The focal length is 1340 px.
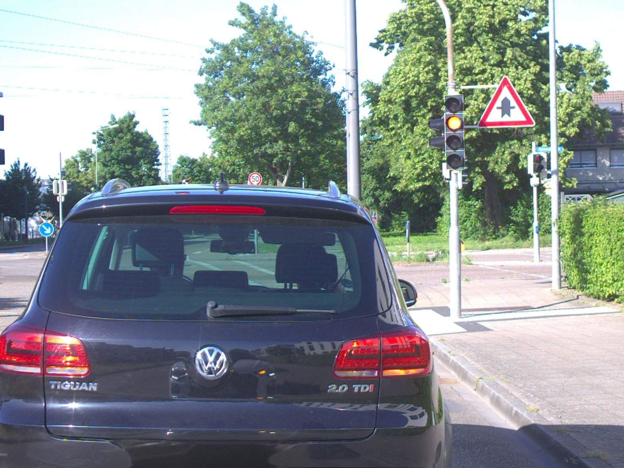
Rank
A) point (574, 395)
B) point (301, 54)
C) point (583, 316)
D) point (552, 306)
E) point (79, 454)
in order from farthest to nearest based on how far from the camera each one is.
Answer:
point (301, 54) → point (552, 306) → point (583, 316) → point (574, 395) → point (79, 454)

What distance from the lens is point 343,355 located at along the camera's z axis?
4.68 m

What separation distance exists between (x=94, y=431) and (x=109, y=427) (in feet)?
0.33

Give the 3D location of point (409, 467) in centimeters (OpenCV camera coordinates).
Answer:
(34, 81, 466)

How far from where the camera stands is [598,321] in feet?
59.7

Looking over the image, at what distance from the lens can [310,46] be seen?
66255 millimetres

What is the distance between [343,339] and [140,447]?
31.5 inches

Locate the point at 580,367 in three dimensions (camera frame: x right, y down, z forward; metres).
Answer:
(2.56, 1.26, 12.80)

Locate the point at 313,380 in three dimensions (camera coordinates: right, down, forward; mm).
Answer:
(6, 509, 4695)

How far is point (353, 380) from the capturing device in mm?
4755

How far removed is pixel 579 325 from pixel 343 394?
13.5 meters

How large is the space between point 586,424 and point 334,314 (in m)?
5.21

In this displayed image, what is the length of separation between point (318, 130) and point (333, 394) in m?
64.7

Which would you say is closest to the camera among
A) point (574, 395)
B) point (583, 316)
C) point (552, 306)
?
point (574, 395)

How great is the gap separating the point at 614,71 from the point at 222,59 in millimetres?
24607

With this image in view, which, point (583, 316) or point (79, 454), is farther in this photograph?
point (583, 316)

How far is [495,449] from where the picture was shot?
9.09m

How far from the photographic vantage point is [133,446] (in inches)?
180

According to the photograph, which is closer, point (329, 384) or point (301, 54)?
point (329, 384)

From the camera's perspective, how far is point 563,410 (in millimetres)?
10083

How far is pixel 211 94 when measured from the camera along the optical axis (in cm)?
7013

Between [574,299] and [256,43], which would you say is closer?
[574,299]

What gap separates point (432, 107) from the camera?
4916 centimetres
